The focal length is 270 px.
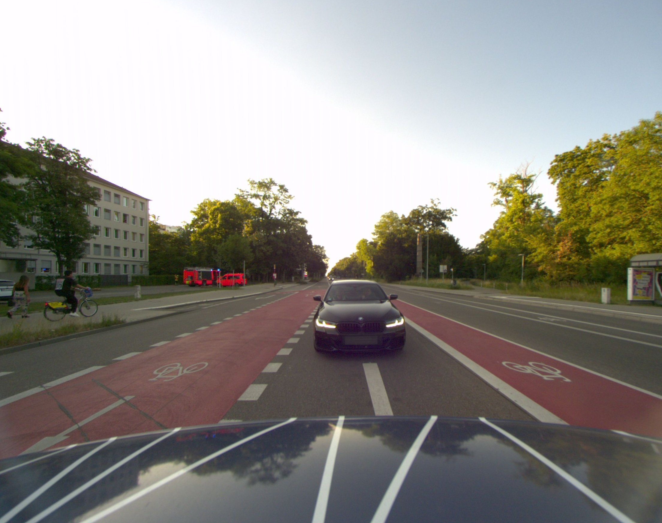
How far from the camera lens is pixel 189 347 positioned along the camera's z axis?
6.85m

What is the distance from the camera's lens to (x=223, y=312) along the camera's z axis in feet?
45.5

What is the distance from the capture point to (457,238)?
63.8 m

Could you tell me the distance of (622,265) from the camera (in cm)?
2249

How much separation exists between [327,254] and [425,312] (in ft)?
221

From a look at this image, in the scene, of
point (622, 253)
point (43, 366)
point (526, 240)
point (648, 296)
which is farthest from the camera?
point (526, 240)

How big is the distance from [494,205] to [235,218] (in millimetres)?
54662

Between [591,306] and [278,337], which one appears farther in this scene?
[591,306]

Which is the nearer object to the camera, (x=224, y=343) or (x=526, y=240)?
(x=224, y=343)

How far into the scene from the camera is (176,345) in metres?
7.10

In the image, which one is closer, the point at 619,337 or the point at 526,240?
the point at 619,337

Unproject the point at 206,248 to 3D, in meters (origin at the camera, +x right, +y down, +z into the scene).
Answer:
(-26.70, -2.70, 60.62)

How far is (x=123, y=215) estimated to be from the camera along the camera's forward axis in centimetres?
5346

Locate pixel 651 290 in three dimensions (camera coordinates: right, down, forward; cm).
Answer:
(1846, 164, 1488)

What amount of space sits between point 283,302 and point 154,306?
7.24 m

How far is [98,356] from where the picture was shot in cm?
630

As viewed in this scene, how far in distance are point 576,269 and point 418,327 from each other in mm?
30315

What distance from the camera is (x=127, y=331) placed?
9288 mm

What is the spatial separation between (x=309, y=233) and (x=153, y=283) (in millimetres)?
29591

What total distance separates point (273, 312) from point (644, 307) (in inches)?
814

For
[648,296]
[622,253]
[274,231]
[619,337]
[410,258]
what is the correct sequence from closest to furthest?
[619,337]
[648,296]
[622,253]
[274,231]
[410,258]

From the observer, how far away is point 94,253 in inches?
1893

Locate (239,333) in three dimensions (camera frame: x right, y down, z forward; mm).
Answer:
(-2758, 2196, 8227)
